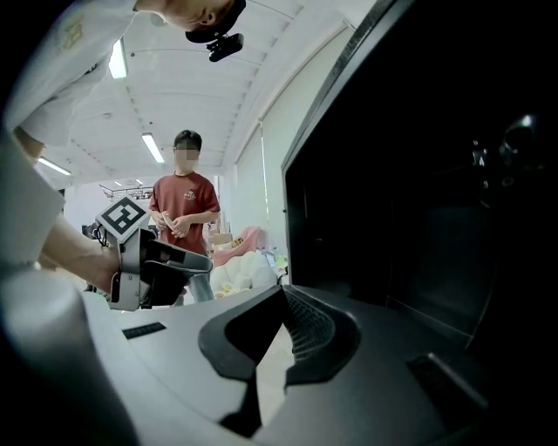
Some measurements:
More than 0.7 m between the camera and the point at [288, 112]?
yes
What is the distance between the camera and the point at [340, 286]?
0.3 m
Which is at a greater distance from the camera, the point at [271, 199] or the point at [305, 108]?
the point at [271, 199]
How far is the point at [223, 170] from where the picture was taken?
4.2 m
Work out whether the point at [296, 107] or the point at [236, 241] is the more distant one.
the point at [236, 241]
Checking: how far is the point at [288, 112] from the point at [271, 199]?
1.1 m
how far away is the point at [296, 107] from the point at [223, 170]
3.8 m
